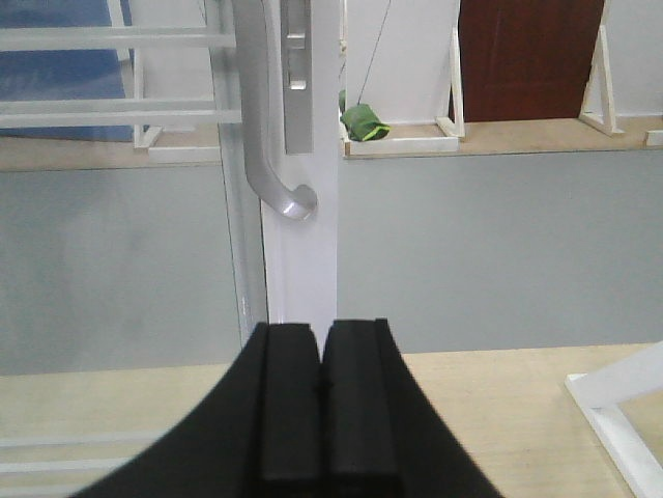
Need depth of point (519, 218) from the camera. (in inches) 86.7 in
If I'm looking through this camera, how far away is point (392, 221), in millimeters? 2172 mm
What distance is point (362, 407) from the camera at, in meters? 0.084 m
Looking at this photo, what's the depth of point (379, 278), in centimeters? 179.3 cm
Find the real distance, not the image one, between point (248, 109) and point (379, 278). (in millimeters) 1433 mm
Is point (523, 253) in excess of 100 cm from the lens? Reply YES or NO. YES
